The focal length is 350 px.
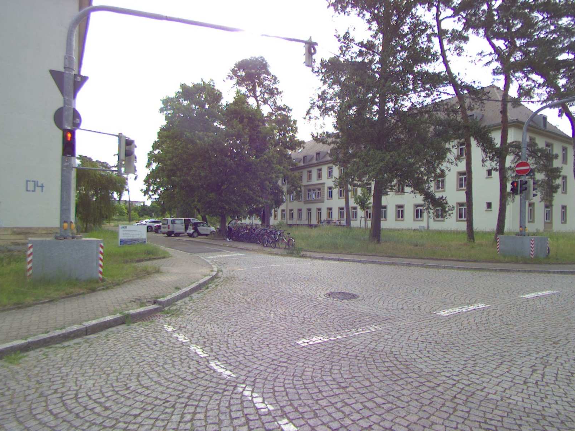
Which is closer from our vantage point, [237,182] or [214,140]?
[214,140]

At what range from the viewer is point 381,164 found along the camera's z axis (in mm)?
15845

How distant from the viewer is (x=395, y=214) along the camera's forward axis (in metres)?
50.3

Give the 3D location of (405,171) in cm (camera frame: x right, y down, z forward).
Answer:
(549, -198, 1685)

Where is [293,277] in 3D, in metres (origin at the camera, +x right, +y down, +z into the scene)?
(0.13, 1.61, 9.54)

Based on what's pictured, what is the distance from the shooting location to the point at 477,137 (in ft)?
59.4

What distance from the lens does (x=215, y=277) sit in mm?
10006

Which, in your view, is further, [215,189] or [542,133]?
[542,133]

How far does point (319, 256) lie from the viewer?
15264 millimetres

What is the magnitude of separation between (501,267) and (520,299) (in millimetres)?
7107

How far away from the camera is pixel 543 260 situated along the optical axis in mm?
14707

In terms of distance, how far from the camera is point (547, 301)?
7072mm

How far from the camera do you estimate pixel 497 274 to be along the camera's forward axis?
35.5 ft

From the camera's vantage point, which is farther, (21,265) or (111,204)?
(111,204)

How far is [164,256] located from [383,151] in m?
10.8

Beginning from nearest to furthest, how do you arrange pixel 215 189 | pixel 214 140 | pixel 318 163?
pixel 214 140, pixel 215 189, pixel 318 163

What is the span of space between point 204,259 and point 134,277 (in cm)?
529

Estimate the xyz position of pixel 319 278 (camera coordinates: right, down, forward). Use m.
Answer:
(0.83, 1.57, 9.22)

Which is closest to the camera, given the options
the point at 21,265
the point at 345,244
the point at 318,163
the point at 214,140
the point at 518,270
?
the point at 21,265

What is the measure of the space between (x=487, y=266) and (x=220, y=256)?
10131mm

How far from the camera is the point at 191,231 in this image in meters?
34.7

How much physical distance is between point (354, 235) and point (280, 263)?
10351 mm

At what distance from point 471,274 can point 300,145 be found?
55.6 meters
